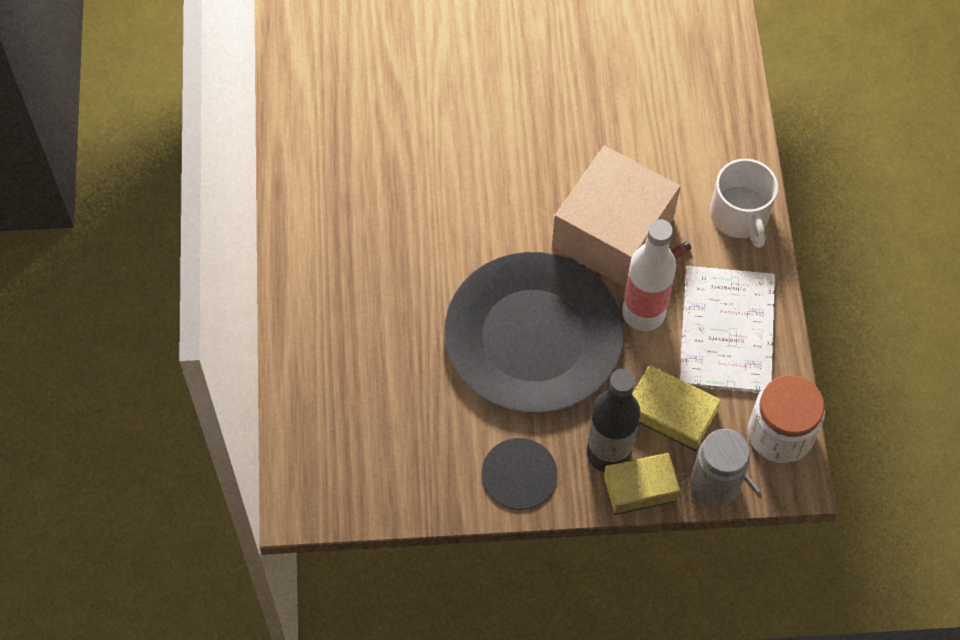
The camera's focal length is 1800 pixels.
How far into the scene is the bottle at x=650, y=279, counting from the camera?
2.35 meters.
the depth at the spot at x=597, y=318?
2.48 meters.
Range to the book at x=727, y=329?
2.47 meters.
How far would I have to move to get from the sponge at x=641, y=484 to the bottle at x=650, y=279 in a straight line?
0.27 meters.
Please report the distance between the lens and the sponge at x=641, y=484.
2.34 meters.
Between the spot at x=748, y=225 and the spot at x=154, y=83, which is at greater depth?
The spot at x=154, y=83.
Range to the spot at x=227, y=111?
2.22 meters.
